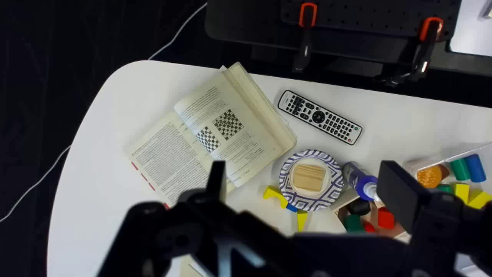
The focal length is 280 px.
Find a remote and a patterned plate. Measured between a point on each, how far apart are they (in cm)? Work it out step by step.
Remote: at (298, 106), depth ~ 67.2 cm
Patterned plate: at (309, 203), depth ~ 66.9 cm
Offset in the image plane ~ 23.2 cm
Depth offset = 67.2 - 66.9 = 0.3 cm
Total distance = sqrt(offset in the image plane**2 + depth offset**2) = sqrt(23.2**2 + 0.3**2) = 23.2 cm
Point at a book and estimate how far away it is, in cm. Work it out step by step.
Pixel: (224, 125)
Opposite edges: (151, 187), (267, 99)
Size in pixels = sqrt((267 - 151)**2 + (187 - 99)**2) = 146 px
Actual size ~ 35.4 cm
Distance from the camera = focal length * actual size / size in pixels = 280 * 35.4 / 146 = 67.9 cm
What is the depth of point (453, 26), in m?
0.48
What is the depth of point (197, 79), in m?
0.68
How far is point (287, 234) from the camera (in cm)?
72.3
